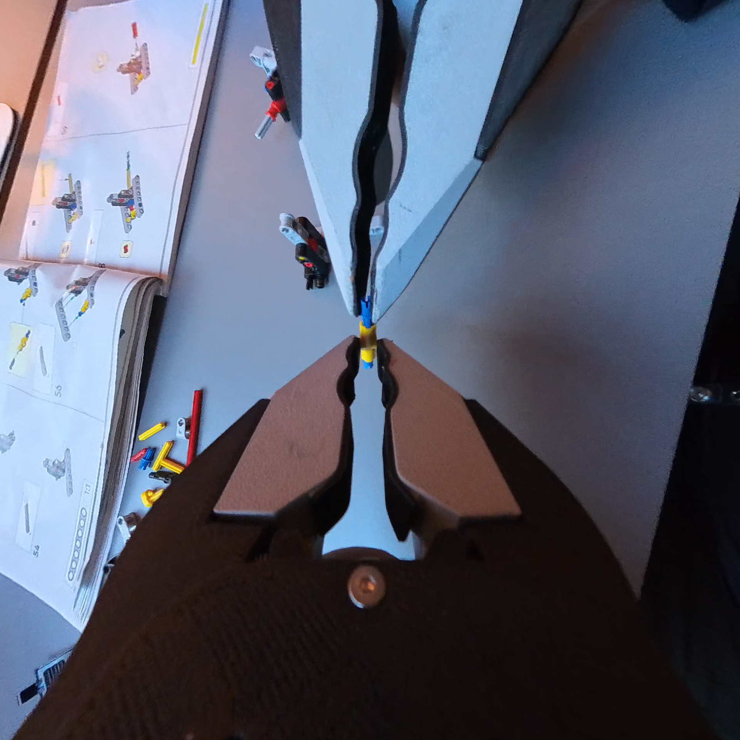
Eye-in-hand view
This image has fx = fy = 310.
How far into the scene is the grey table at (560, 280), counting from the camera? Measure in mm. 164 millimeters
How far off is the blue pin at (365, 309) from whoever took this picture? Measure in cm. 12.6 centimeters
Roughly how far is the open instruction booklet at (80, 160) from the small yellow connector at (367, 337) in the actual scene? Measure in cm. 35.0 centimeters
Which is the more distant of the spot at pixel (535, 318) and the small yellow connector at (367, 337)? The spot at pixel (535, 318)
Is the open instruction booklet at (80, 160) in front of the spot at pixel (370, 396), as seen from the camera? No
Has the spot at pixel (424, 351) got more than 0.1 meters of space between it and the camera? Yes
